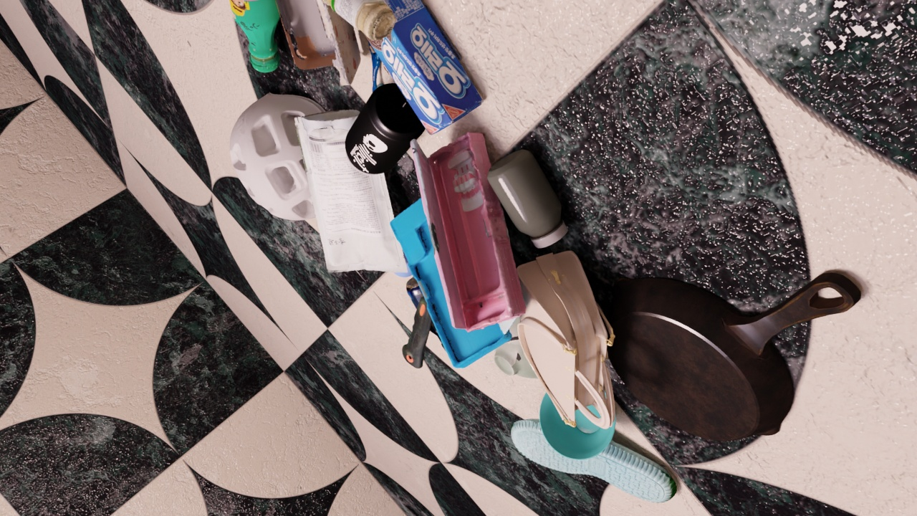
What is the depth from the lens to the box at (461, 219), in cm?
78.3
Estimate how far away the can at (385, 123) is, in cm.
88.5
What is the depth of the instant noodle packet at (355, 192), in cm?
103.8
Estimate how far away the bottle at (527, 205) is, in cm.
76.5
